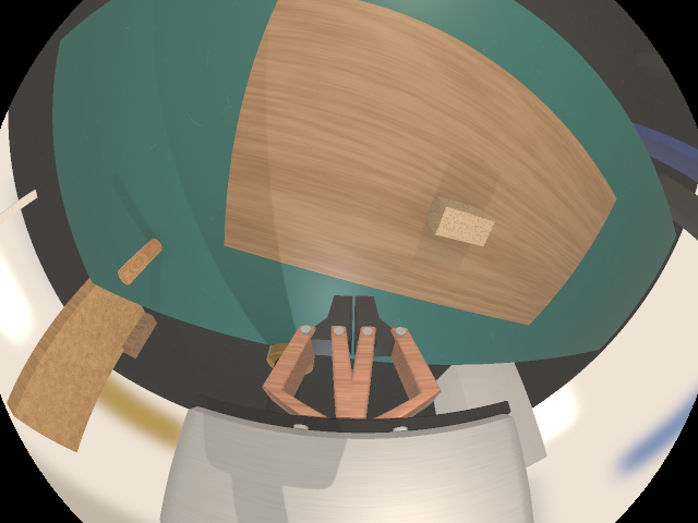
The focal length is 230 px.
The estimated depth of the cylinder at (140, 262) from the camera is 22.8 centimeters.
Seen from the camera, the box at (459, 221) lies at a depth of 20.9 centimeters.
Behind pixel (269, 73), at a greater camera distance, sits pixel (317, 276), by 13.8 centimeters.
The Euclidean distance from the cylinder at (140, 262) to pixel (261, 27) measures 31.9 centimeters.
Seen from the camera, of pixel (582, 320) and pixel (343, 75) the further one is pixel (582, 320).
